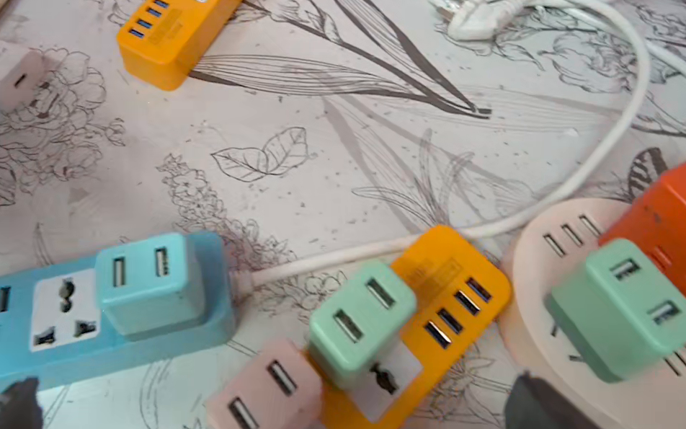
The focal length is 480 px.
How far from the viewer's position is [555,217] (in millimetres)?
284

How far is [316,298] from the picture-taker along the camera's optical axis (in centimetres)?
28.2

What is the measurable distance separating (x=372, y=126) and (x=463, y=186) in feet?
0.228

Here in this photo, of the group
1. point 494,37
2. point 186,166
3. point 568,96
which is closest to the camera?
point 186,166

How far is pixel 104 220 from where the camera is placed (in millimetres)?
292

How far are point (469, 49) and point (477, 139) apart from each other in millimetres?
82

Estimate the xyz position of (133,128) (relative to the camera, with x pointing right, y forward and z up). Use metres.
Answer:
(-0.150, 0.325, 0.057)

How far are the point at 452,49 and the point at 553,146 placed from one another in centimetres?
10.0

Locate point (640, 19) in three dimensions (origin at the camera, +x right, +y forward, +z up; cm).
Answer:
(23.3, 40.4, 14.7)

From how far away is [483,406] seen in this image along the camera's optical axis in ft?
0.877

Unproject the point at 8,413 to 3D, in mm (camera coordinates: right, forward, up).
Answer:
(-60, 85, -33)

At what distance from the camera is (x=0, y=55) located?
1.033ft

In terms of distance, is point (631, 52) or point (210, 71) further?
point (631, 52)

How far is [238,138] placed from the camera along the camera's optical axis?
1.073 ft

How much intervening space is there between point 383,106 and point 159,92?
0.166 m

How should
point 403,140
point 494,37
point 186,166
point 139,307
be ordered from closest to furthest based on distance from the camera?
point 139,307, point 186,166, point 403,140, point 494,37

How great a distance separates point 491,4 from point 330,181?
0.184 m

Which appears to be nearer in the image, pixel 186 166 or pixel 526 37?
pixel 186 166

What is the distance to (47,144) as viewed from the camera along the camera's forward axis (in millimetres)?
314

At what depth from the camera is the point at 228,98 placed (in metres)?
0.343

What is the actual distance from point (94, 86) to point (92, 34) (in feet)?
0.186

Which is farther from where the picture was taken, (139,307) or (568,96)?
(568,96)

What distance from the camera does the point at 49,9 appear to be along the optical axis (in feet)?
1.236
